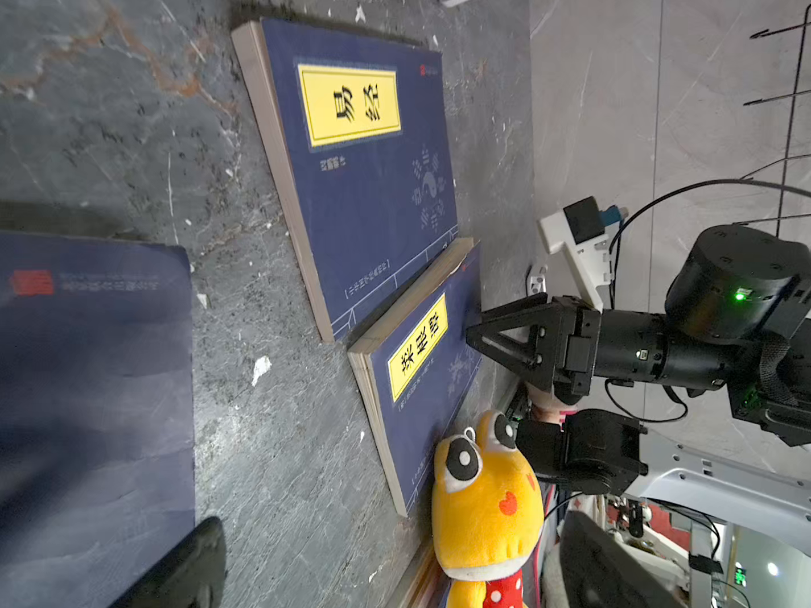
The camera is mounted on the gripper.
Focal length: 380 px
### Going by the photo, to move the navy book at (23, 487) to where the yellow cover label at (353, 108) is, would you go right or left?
Right.

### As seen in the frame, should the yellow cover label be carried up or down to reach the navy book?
Down.

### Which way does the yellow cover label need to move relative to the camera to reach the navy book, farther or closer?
Closer.

